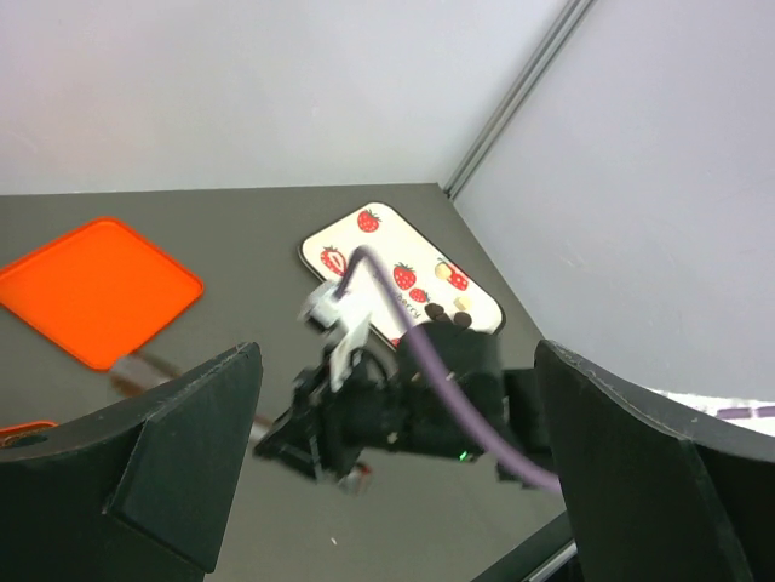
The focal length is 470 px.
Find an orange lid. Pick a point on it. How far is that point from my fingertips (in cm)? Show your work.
Where the fingertips would meet: pixel (396, 353), depth ≈ 14.9 cm
Orange lid: pixel (98, 290), depth ≈ 61.0 cm
Ahead = object depth - fingertip depth = 61.0 - 14.9 = 46.1 cm
Right of the fingertips ≈ -38.5 cm
Down from the fingertips ≈ -2.1 cm
Distance = sqrt(ahead^2 + right^2 + down^2) = sqrt(46.1^2 + (-38.5)^2 + (-2.1)^2) = 60.1 cm
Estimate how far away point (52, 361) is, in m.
0.540
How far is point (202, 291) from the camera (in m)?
0.674
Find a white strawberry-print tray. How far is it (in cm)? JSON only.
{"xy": [426, 278], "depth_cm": 89.5}
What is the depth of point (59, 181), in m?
0.659
